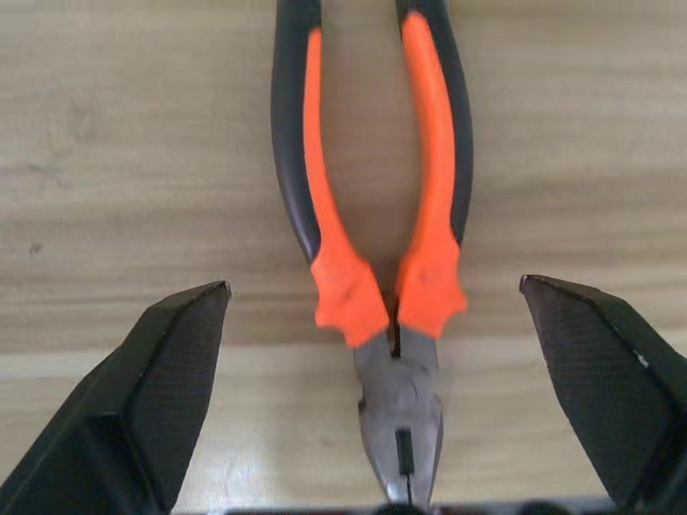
How long would a straight line from the spot at pixel [634, 28] to the spot at pixel [282, 82] be? Measure in centimetres. A rough figure will do. Number only.
12

How long would a straight line from the spot at pixel [538, 82] to the spot at pixel [579, 289] be? Measure in centimetres. A rough figure will do. Number only.
8

How long would a straight line from the spot at pixel [421, 199] to the spot at pixel [535, 297] be? Measure in centimetres. A rough figure will do. Number only.
4

